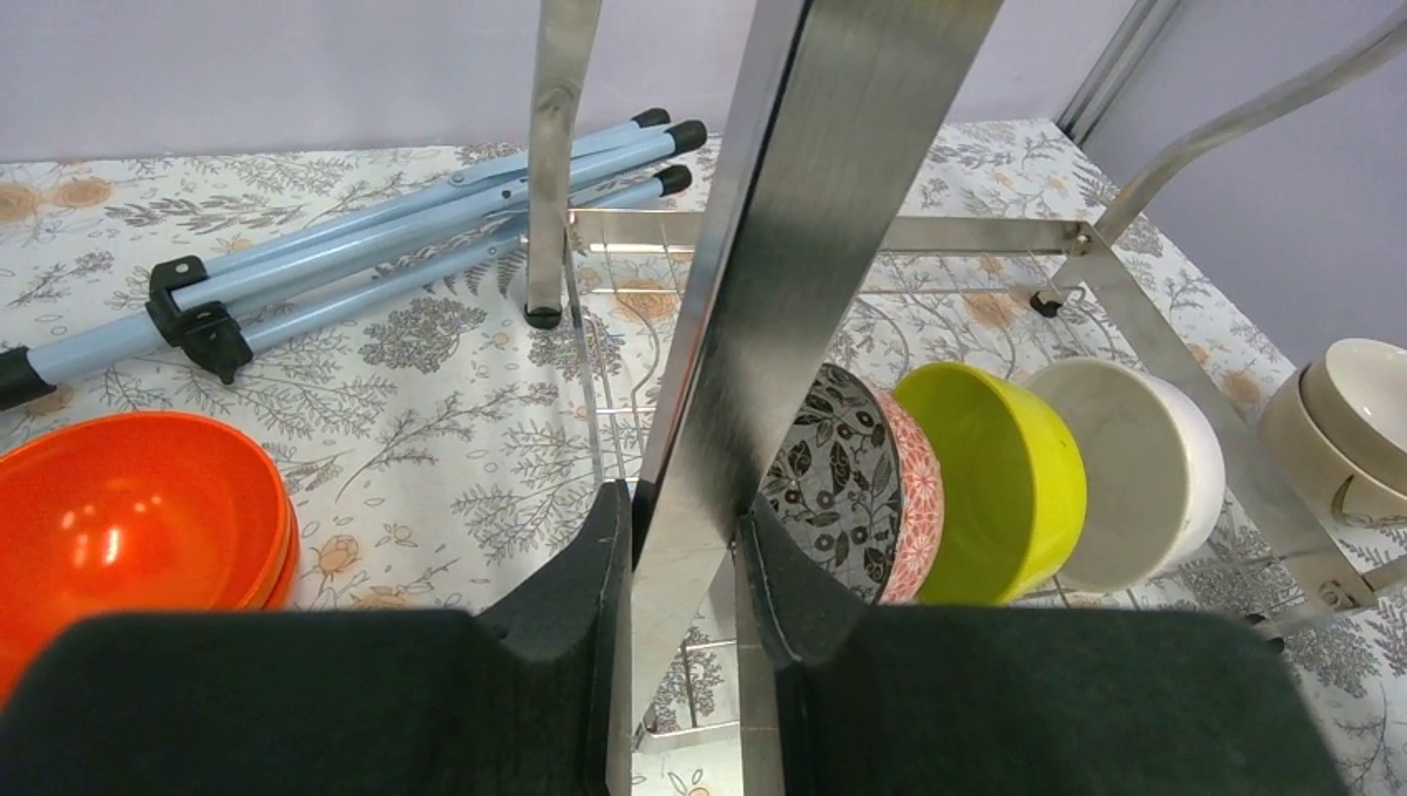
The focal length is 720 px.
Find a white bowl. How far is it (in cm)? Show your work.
Location: (1145, 438)
Opposite edges: (1115, 363), (1151, 574)
Size in pixels = sqrt((1151 - 1115)**2 + (574 - 363)**2) = 214 px
True size ~ 9.1 cm
Depth = focal length * true size / size in pixels = 720 * 9.1 / 214 = 30.6 cm
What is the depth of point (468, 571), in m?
0.345
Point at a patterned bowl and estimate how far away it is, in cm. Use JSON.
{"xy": [851, 490], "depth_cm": 26.1}
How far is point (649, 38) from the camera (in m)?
0.530
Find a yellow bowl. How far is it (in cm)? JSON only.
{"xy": [999, 435], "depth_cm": 27.9}
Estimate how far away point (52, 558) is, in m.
0.251
